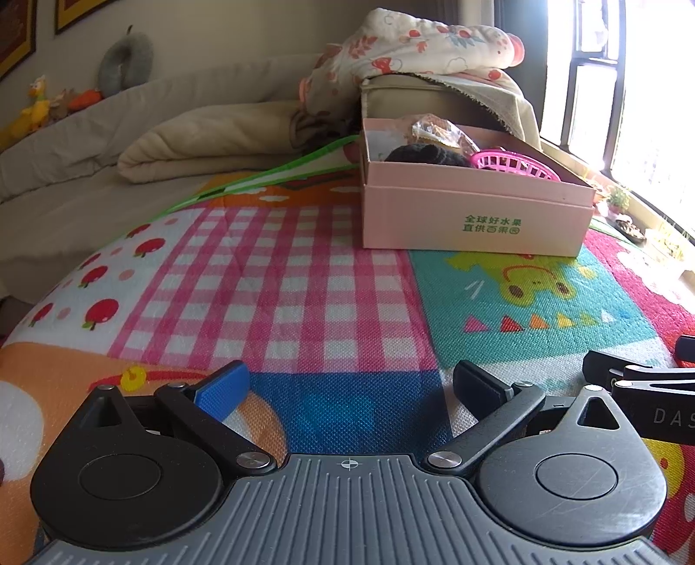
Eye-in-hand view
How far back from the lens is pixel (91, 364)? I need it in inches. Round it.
about 6 inches
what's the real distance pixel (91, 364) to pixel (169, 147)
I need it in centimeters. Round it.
about 59 centimeters
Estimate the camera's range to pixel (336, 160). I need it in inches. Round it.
about 16 inches
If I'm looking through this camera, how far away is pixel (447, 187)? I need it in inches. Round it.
about 8 inches
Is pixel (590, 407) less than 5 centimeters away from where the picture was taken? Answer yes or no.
no
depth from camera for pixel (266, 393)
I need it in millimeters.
about 147 millimeters
